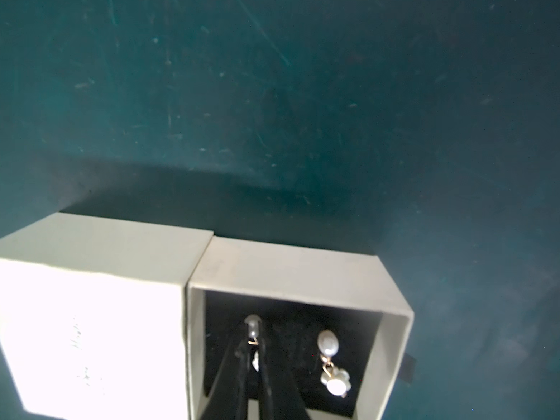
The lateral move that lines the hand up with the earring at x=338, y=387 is 0.04 meters to the right.
